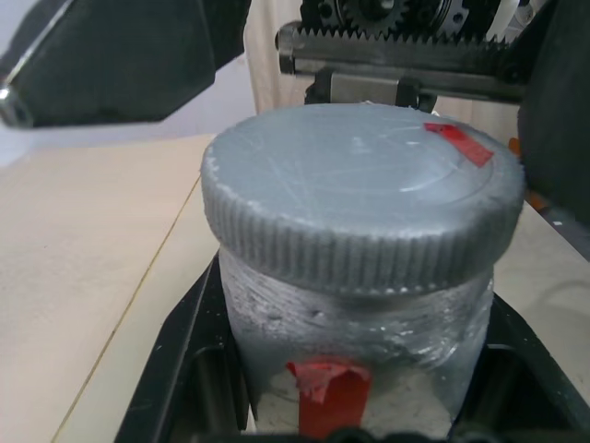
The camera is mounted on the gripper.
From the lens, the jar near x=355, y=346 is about 0.05 m away.
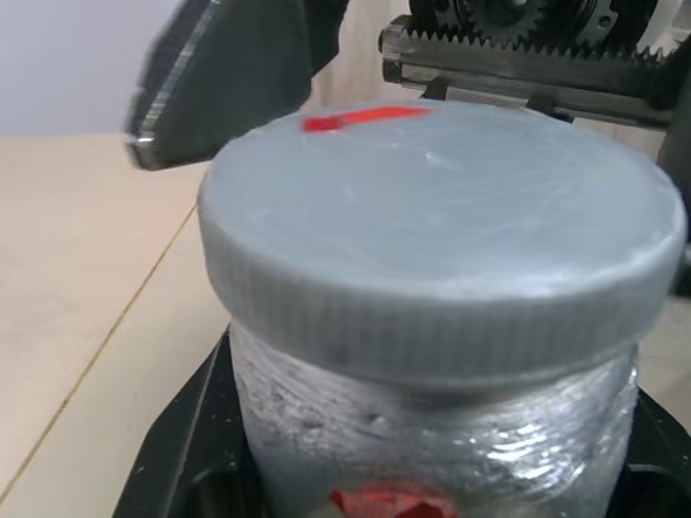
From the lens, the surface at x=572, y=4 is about 0.11 m away.
